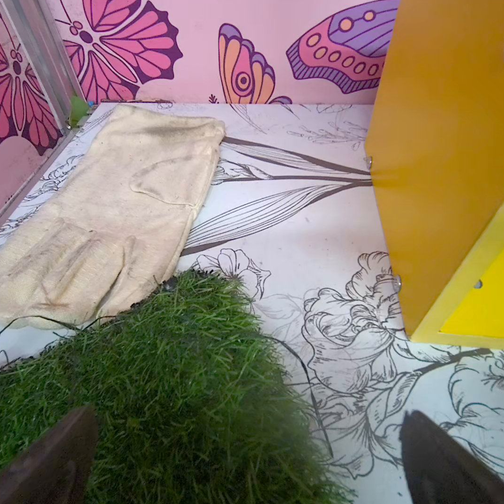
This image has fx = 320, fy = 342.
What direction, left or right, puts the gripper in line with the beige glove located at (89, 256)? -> left
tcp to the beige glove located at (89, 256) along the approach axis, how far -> 0.138 m
